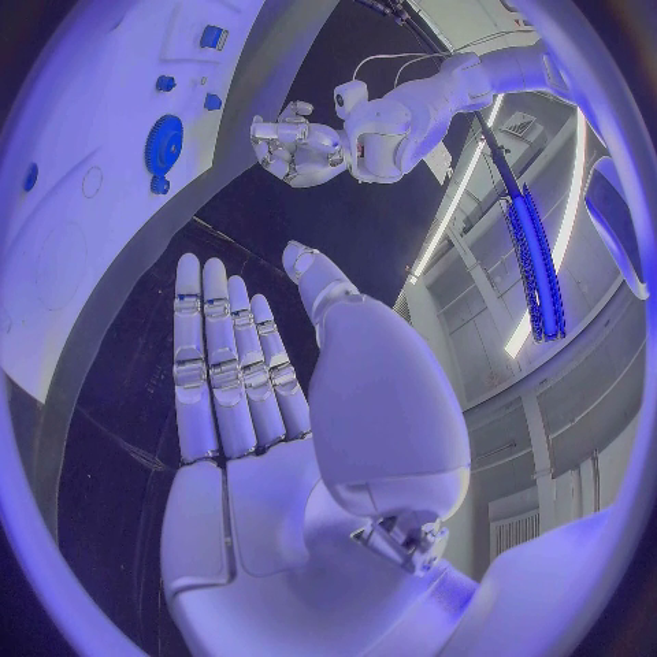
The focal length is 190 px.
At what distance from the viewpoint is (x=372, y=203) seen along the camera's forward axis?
922 millimetres

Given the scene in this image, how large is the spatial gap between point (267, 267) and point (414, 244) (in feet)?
2.927

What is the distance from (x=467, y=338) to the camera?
7.138 ft

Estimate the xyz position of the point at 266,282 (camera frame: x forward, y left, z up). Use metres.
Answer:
(0.890, 0.281, 0.182)

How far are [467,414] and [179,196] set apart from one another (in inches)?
89.76

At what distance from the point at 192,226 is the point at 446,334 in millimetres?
3053

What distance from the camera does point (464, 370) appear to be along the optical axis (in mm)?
2079

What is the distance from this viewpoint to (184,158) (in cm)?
18.3

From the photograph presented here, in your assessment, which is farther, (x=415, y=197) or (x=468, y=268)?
(x=468, y=268)

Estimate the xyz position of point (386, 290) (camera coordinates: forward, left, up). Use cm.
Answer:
(112.8, -40.8, 18.9)

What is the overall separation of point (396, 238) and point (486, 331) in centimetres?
210.1

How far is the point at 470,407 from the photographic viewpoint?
1.450 meters

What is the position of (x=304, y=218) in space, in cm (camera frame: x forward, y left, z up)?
(89.6, 9.3, 45.6)

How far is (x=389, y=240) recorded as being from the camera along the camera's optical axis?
3.328 feet

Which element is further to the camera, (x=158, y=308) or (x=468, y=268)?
(x=468, y=268)

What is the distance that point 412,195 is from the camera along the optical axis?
93.0 cm

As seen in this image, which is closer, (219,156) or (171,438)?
(219,156)

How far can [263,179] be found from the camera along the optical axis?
78.1cm

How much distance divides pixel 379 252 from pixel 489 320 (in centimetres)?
220.4

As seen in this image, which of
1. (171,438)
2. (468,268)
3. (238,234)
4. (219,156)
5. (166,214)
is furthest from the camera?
(468,268)

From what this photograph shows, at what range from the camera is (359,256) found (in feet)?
3.350

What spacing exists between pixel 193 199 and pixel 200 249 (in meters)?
0.587

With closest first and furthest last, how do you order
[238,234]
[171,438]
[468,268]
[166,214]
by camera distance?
[166,214]
[171,438]
[238,234]
[468,268]
